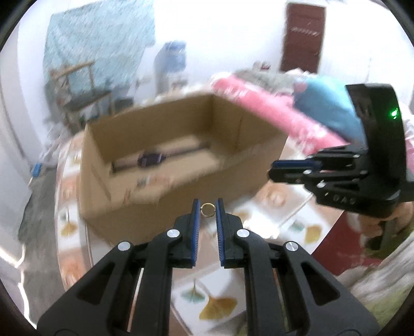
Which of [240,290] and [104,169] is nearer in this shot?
[240,290]

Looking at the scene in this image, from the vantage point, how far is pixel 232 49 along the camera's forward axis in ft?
6.11

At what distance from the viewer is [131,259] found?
0.06 m

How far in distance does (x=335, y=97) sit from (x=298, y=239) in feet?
1.71

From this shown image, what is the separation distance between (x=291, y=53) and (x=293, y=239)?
3.23m

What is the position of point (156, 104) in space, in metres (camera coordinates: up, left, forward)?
(0.127, 0.107, 0.305)

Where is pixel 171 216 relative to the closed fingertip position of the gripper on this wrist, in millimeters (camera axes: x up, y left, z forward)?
(-28, 45, 54)

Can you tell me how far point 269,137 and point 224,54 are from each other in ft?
7.24

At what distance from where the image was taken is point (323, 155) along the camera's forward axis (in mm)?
153

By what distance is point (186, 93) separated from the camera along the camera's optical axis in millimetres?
623

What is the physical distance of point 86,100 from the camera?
87.1cm

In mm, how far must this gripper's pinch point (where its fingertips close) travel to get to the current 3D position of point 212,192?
71

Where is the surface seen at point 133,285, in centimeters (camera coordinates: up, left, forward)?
(-5.7, 3.5, 5.3)

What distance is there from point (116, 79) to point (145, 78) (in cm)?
35.7

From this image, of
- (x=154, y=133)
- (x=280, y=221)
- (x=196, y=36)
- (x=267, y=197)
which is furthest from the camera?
(x=196, y=36)

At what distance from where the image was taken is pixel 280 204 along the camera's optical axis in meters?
0.26

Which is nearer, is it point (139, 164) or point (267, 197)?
point (267, 197)

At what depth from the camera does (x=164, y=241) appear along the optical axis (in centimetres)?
7.2

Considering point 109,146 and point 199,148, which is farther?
point 199,148

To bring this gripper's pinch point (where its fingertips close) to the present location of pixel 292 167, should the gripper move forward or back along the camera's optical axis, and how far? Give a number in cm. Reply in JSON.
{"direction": "forward", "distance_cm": 2.7}

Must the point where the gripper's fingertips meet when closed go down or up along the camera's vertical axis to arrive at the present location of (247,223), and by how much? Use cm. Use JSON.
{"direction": "down", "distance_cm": 5.8}

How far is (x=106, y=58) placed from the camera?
1155 millimetres

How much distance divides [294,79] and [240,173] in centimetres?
98.5

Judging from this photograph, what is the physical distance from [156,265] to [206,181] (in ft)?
0.41

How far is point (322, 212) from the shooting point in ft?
0.80

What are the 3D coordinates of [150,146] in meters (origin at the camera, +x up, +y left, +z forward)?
(0.042, 0.135, 0.354)

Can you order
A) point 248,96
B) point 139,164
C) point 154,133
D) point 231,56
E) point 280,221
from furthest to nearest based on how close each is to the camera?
point 231,56 > point 248,96 > point 154,133 > point 139,164 > point 280,221
